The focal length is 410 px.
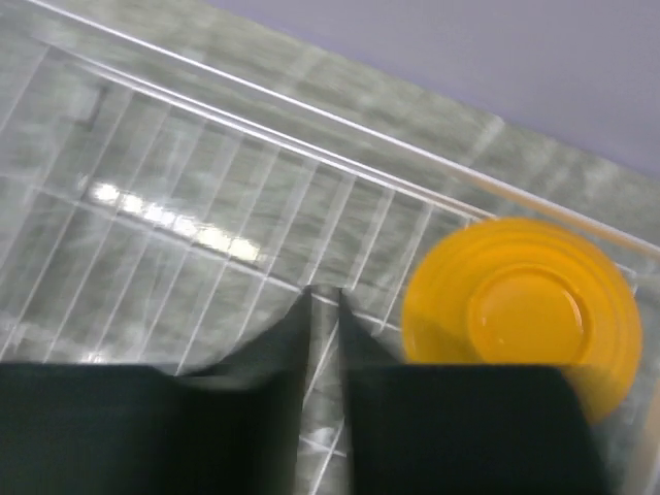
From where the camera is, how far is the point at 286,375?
0.086 metres

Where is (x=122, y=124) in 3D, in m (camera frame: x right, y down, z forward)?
(-0.162, -0.091, 0.302)

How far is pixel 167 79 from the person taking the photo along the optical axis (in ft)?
1.001

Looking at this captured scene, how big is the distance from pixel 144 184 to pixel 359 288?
177 mm

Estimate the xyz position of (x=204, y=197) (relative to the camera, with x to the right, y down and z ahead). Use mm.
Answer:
(-99, -35, 300)

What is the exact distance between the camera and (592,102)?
0.849 feet

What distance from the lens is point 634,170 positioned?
0.310 m

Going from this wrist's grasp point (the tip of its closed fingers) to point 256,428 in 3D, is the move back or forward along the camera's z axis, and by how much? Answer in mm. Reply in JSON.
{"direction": "back", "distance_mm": 91}

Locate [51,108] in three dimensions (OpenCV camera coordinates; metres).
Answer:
(-0.215, -0.103, 0.301)

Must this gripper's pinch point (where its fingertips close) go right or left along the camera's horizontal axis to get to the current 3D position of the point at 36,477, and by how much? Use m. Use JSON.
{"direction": "left", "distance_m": 0.017}

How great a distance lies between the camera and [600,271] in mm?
206

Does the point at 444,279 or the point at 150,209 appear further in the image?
the point at 150,209

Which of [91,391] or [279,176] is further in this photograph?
[279,176]

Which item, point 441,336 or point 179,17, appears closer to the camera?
point 441,336

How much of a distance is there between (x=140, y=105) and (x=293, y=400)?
285 millimetres

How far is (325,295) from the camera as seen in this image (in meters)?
0.297

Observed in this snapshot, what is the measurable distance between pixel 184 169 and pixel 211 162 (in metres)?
0.021

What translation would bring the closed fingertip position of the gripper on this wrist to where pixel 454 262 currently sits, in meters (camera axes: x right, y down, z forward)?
(0.070, -0.009, 0.077)

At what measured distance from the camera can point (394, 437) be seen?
0.106 ft

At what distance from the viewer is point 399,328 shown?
0.297 m

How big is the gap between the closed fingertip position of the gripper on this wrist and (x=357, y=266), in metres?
0.151

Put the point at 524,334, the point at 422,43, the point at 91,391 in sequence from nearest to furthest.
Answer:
the point at 91,391 < the point at 524,334 < the point at 422,43

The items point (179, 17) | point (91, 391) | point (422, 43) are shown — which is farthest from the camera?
point (179, 17)

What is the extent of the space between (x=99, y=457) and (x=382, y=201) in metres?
0.281

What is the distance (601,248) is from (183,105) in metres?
0.334

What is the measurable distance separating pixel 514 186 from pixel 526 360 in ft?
0.527

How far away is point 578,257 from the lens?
206 millimetres
